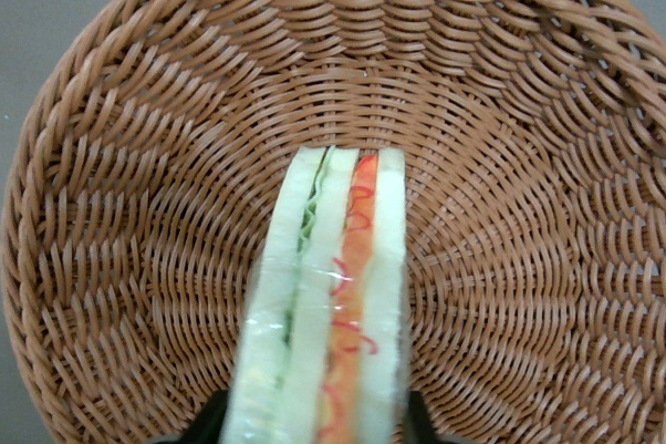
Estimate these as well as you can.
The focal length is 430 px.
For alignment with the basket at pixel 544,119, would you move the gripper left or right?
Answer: Right.
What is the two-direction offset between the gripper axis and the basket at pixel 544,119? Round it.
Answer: Right 0.10 metres; up 0.11 metres.
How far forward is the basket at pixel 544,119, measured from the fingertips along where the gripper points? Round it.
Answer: Roughly 0.04 metres.
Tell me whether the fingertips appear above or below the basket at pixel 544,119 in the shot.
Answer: Below.
